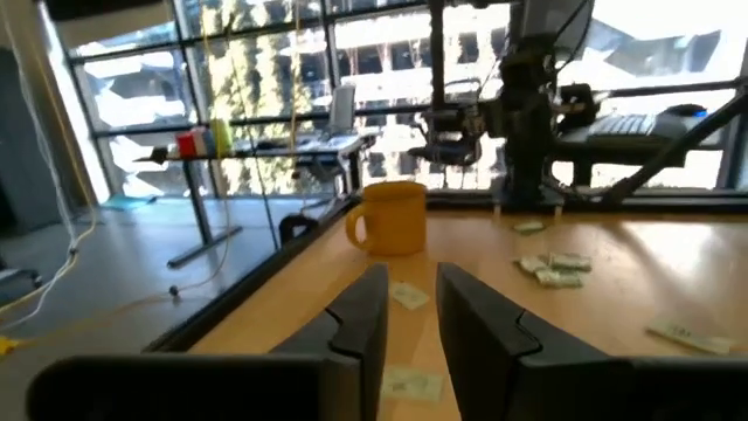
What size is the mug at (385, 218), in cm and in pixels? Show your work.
Actual size ≈ 12.2 cm
Edge pixels: (346, 218), (426, 218)
Apparent size = 426 − 346 = 80 px
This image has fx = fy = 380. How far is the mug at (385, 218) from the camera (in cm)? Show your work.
Depth = focal length × actual size ÷ apparent size = 380 × 12.2 ÷ 80 = 58.0 cm
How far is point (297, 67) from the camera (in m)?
3.302
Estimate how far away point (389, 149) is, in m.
3.404
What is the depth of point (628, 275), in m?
0.472
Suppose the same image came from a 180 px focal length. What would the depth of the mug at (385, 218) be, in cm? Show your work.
Depth = focal length × actual size ÷ apparent size = 180 × 12.2 ÷ 80 = 27.4 cm
